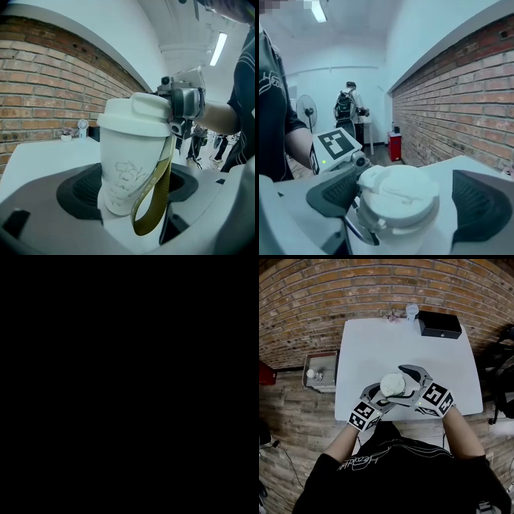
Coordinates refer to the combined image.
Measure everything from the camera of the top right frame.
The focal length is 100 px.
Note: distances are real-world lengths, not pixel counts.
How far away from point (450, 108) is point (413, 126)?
2.059 feet

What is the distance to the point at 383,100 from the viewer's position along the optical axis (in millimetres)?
2335

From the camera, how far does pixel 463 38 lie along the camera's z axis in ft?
0.997

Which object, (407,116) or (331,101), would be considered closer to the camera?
(407,116)

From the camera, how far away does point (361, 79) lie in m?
2.150

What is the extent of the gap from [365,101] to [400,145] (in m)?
1.332

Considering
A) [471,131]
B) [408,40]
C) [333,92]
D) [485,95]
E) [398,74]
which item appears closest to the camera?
[485,95]

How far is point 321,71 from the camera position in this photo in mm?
1916

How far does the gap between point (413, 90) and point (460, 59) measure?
0.712 m

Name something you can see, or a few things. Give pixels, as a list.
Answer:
- white rounded lid [397,192]

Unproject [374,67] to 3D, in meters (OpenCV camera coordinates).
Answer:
(-0.333, -1.478, 2.143)

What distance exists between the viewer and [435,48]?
443 millimetres

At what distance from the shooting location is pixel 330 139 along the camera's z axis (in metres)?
0.163

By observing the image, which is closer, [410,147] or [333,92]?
[410,147]

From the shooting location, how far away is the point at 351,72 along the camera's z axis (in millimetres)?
2066

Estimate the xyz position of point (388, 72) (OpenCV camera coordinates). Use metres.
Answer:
(0.018, -1.131, 1.803)

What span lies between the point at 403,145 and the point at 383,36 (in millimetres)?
2842

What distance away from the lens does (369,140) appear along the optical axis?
7.817 feet
